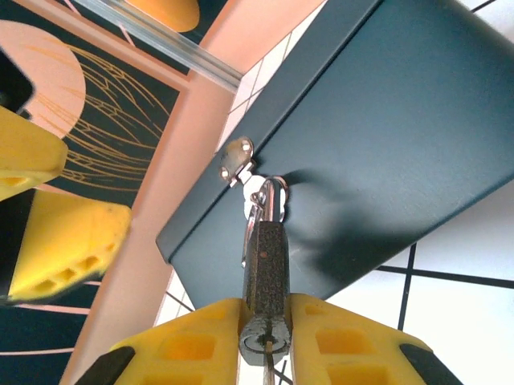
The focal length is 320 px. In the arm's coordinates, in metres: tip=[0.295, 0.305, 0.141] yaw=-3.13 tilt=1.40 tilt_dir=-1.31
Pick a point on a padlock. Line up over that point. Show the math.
Padlock: pixel (265, 265)
Where the gripper would land: below the picture
Gap right in the picture ~ 0.019 m
Gap up in the picture ~ 0.002 m
Picture right, in the arm's axes = (cos(yaw), sin(yaw)) = (cos(-3.13), sin(-3.13)) = (-1.000, -0.012)
Picture up, in the arm's axes = (-sin(yaw), cos(yaw)) = (0.012, -1.000)
Move = gap right * picture right + gap up * picture up = 0.019 * (-1.000, -0.012) + 0.002 * (0.012, -1.000) = (-0.019, -0.002) m
New position = tip + move = (0.295, 0.305) + (-0.019, -0.002) = (0.276, 0.303) m
Length of the move = sqrt((-0.019)**2 + (-0.002)**2) = 0.019 m
Lined up before the move (within 0.02 m)? 0.019 < 0.02, so yes
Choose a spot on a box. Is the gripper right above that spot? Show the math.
Box: pixel (385, 136)
Where the gripper would land: below the picture
Gap right in the picture ~ 0.051 m
Gap up in the picture ~ 0.035 m
Picture right, in the arm's axes = (cos(yaw), sin(yaw)) = (cos(-3.13), sin(-3.13)) = (-1.000, -0.012)
Picture up, in the arm's axes = (-sin(yaw), cos(yaw)) = (0.012, -1.000)
Move = gap right * picture right + gap up * picture up = 0.051 * (-1.000, -0.012) + 0.035 * (0.012, -1.000) = (-0.051, -0.036) m
New position = tip + move = (0.295, 0.305) + (-0.051, -0.036) = (0.244, 0.269) m
Length of the move = sqrt((-0.051)**2 + (-0.036)**2) = 0.062 m
Lined up (within 0.02 m)? 0.062 >= 0.02, so no
